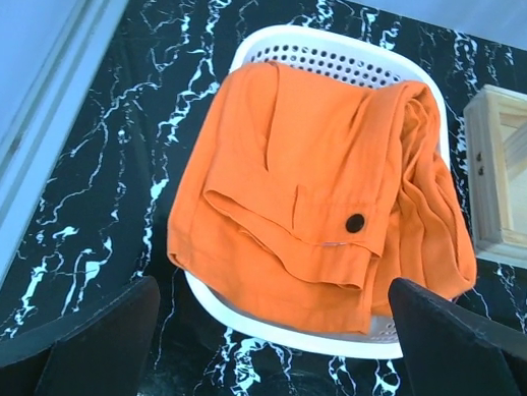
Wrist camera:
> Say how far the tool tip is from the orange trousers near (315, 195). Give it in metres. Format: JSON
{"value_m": 0.277}
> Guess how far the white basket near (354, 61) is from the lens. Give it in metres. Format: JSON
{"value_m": 0.478}
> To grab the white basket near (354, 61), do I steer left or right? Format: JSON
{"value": "right"}
